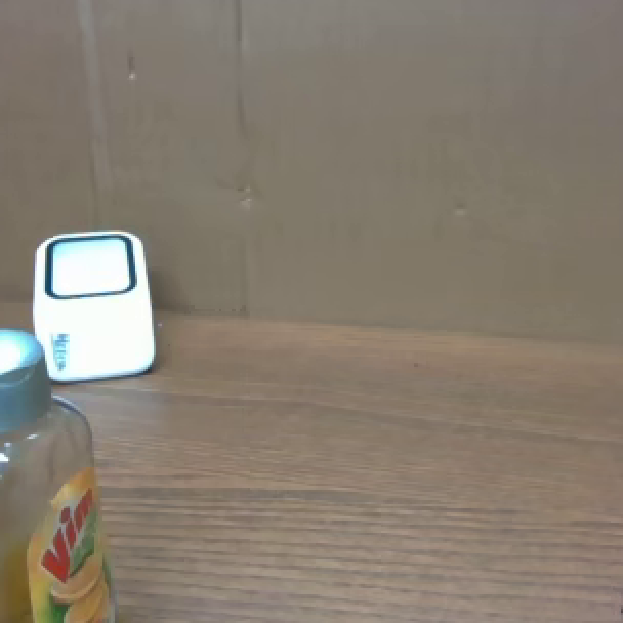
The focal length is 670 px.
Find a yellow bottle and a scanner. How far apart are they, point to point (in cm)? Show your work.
Yellow bottle: pixel (29, 529), depth ~ 22.6 cm
Scanner: pixel (95, 304), depth ~ 52.0 cm
Offset across the image ~ 11.8 cm
Depth offset = 52.0 - 22.6 = 29.4 cm
Distance = sqrt(offset across the image**2 + depth offset**2) = sqrt(11.8**2 + 29.4**2) = 31.7 cm
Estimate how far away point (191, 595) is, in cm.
33.3
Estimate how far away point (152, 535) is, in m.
0.372
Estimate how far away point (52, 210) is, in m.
0.653
